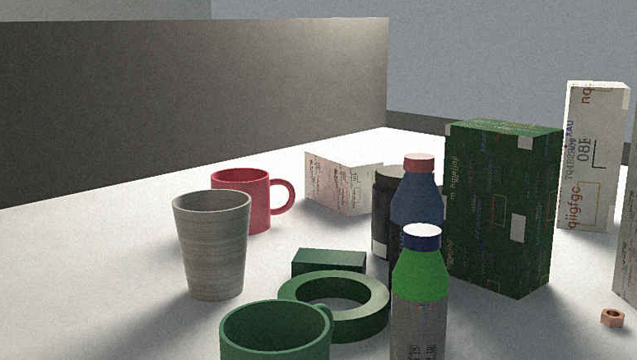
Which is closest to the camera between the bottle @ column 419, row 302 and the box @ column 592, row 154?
the bottle
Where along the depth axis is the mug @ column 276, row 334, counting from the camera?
48.5 centimetres
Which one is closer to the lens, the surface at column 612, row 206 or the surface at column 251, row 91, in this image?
the surface at column 612, row 206
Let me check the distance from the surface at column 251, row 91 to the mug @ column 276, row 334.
83.4 centimetres
